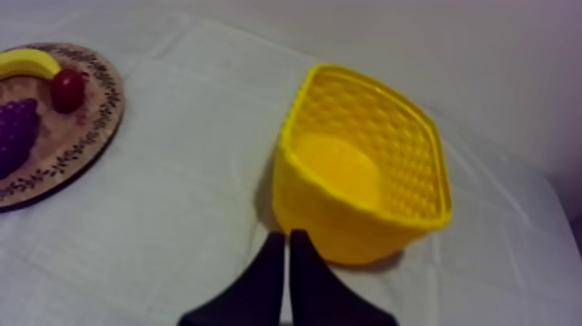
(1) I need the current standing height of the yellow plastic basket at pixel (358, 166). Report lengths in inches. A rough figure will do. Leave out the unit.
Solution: 4
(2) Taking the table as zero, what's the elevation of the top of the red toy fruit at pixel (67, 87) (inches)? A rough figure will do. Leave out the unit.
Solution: 2
